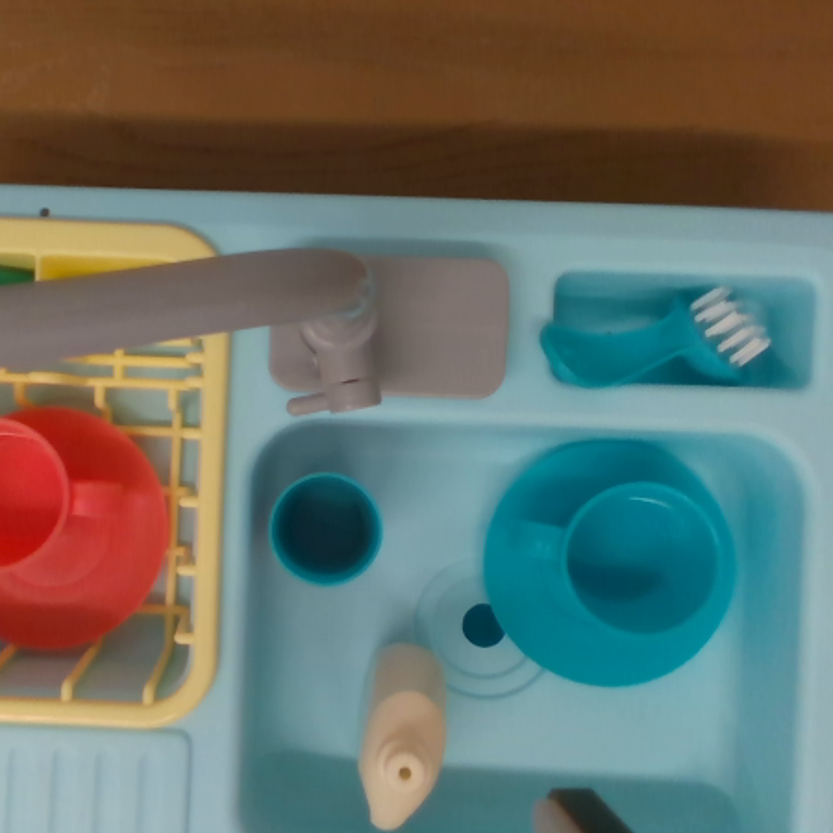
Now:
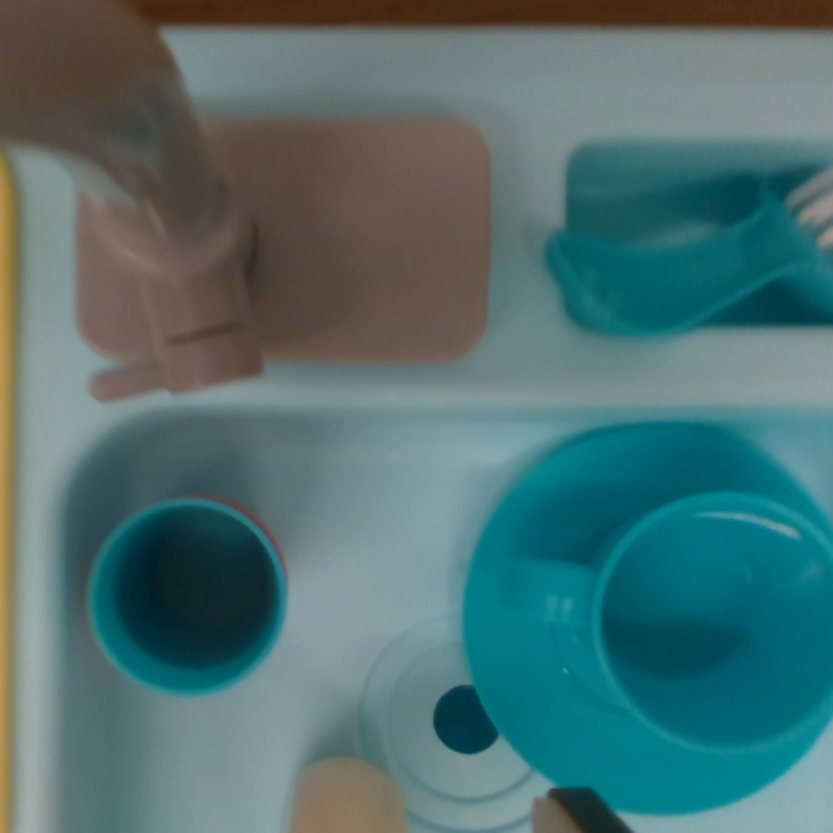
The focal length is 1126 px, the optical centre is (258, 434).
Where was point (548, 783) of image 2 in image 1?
[535, 666]
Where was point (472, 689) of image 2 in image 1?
[488, 606]
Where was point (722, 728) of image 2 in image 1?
[640, 625]
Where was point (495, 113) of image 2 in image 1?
[513, 256]
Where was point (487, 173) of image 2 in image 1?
[507, 293]
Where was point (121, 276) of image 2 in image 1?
[298, 344]
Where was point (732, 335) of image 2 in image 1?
[647, 389]
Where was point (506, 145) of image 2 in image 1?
[519, 274]
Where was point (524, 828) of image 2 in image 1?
[518, 695]
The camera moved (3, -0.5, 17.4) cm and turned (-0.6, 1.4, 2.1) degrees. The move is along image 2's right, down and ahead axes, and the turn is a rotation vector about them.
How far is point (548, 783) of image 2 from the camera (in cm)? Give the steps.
Match in image 1: (535, 666)
Lens distortion: small
With the camera's turn undone = (535, 666) rotated by (0.6, -1.4, -2.1) degrees = (513, 643)
Shift in y = 643 - 783 = -140 px
Pixels from centre = 643 - 434 = 209 px
Depth = (focal length * move down - pixels from centre * move ahead) / shift = (1126 * (-0.5) - 209 * 17.4) / (-140) = (-563 - 3636.6) / (-140) = -4199.6 / (-140) = 30.0 cm
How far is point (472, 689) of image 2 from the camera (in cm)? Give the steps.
Match in image 1: (488, 606)
Lens distortion: small
With the camera's turn undone = (488, 606) rotated by (0.6, -1.4, -2.1) degrees = (465, 585)
Shift in y = 585 - 689 = -104 px
Pixels from centre = 585 - 434 = 151 px
Depth = (focal length * move down - pixels from centre * move ahead) / shift = (1126 * (-0.5) - 151 * 17.4) / (-104) = (-563 - 2627.4) / (-104) = -3190.4 / (-104) = 30.7 cm
